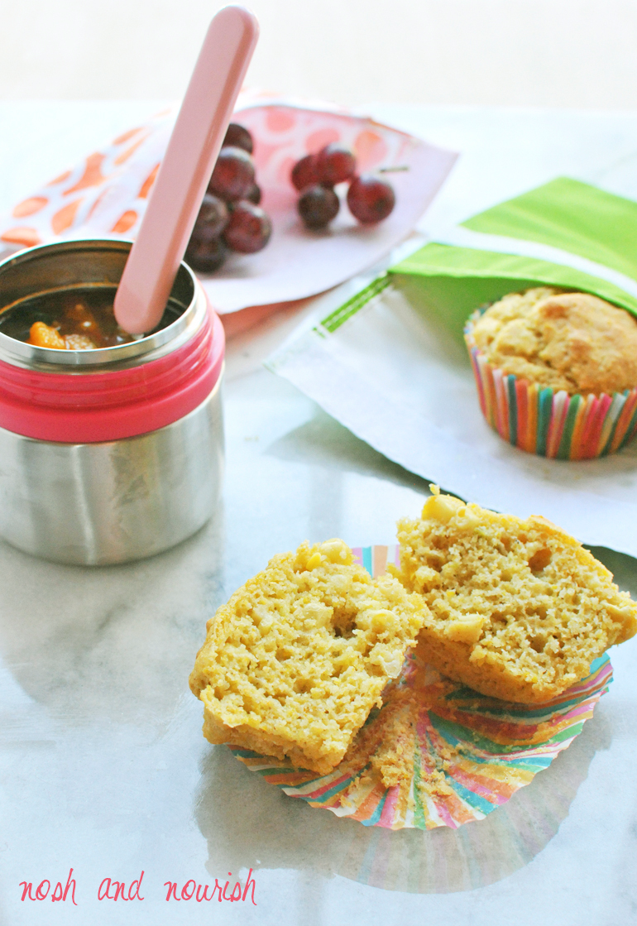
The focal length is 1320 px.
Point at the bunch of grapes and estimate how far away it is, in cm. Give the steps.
Location: (230, 208)
Edge pixels: (211, 272), (246, 130)
Size in pixels = √((246 - 211)² + (272 - 130)²) = 146 px
Actual size ≈ 6.1 cm
Distance = focal length × actual size / size in pixels = 1320 × 6.1 / 146 = 55.2 cm
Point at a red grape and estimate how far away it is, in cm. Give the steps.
Location: (232, 174)
Edge pixels: (223, 199), (241, 148)
Size in pixels = √((241 - 223)² + (199 - 148)²) = 54 px
Actual size ≈ 2.2 cm
Distance = focal length × actual size / size in pixels = 1320 × 2.2 / 54 = 53.8 cm
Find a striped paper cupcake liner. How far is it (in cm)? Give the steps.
Location: (438, 746)
Edge pixels: (265, 779), (605, 691)
Size in pixels = √((605 - 265)² + (779 - 691)²) = 351 px
Actual size ≈ 10.0 cm
Distance = focal length × actual size / size in pixels = 1320 × 10.0 / 351 = 37.6 cm
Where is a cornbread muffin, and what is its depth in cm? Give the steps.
Location: (303, 654)
Edge pixels: (217, 741), (380, 577)
Size in pixels = √((380 - 217)² + (741 - 577)²) = 231 px
Actual size ≈ 6.6 cm
Distance = focal length × actual size / size in pixels = 1320 × 6.6 / 231 = 37.7 cm
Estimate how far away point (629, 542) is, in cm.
44.9
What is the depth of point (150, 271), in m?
0.41
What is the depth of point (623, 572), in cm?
44.5
